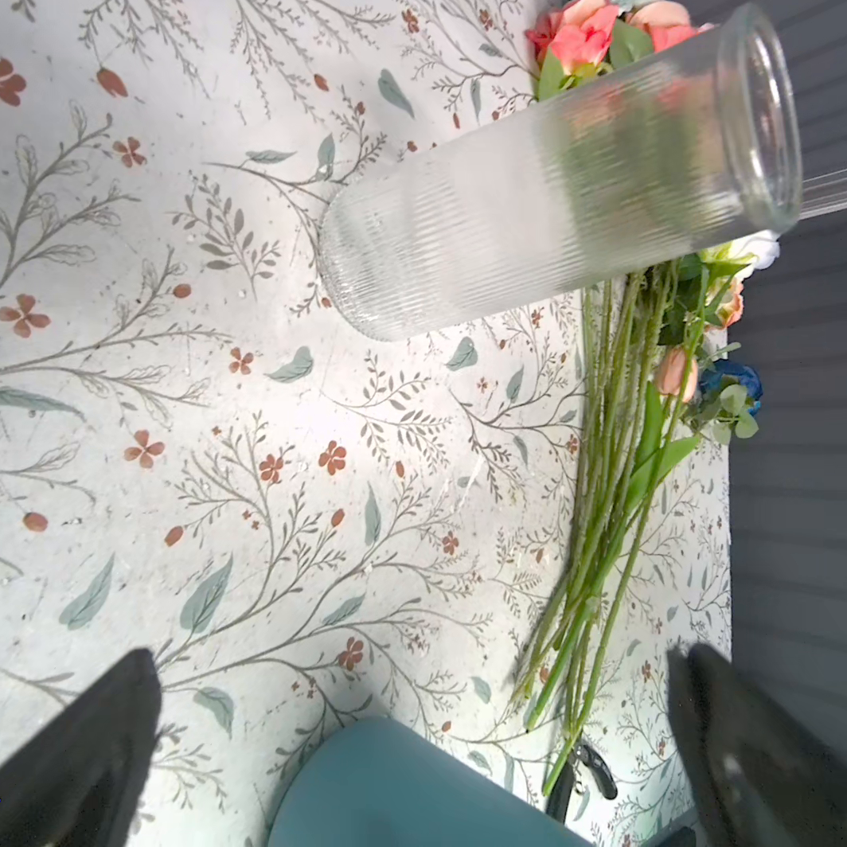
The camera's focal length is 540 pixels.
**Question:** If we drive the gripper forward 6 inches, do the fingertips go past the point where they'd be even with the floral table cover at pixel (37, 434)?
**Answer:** yes

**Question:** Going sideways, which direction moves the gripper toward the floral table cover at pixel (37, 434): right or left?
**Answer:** left

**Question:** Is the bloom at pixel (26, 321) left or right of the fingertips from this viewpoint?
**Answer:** left

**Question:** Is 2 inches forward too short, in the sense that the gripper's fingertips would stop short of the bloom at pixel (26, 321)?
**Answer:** yes

